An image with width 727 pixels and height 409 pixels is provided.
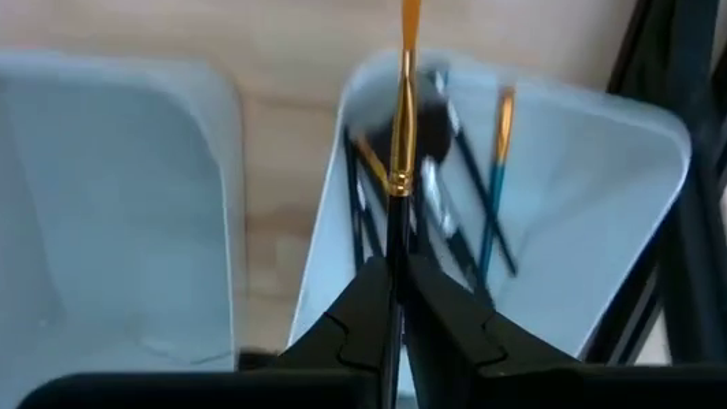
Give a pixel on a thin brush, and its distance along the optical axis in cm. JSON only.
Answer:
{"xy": [403, 167], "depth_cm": 12.1}

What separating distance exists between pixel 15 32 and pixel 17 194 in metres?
0.09

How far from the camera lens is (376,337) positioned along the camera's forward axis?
0.07 metres

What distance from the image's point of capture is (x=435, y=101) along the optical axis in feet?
0.77

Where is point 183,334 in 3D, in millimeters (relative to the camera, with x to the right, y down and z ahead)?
(-124, 90, 305)

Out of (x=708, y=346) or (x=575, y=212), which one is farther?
(x=575, y=212)

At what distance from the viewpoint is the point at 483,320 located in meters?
0.07

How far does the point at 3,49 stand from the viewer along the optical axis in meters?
0.22

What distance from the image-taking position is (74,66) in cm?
22.5

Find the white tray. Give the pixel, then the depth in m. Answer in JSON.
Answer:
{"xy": [584, 196], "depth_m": 0.218}

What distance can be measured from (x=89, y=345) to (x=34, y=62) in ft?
0.61

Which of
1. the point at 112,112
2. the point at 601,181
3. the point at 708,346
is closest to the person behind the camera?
the point at 708,346

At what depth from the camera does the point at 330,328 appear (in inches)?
2.73

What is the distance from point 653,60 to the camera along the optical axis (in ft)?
0.67

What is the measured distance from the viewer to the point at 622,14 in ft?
0.72

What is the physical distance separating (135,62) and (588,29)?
230mm

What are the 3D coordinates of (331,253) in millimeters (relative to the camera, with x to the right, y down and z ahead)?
(-20, 31, 280)

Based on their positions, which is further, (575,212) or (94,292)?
(94,292)

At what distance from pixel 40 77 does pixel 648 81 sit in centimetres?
30.4
